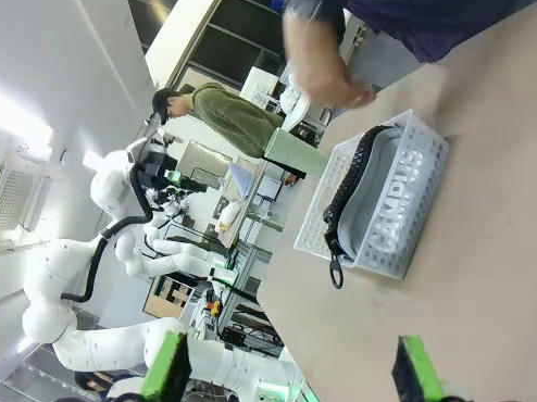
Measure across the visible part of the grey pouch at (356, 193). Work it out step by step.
Physical span ≈ 18.5 cm
Endpoints: (330, 258), (384, 126)
Apparent span = sqrt((384 - 330)^2 + (258 - 126)^2) = 143 px
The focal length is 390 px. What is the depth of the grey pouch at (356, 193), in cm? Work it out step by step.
Depth = focal length * physical span / apparent span = 390 * 18.5 / 143 = 50.5 cm
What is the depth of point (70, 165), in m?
3.367
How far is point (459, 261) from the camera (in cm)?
37.4
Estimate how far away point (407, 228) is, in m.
0.462
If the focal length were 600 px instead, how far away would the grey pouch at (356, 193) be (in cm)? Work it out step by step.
Depth = focal length * physical span / apparent span = 600 * 18.5 / 143 = 77.6 cm
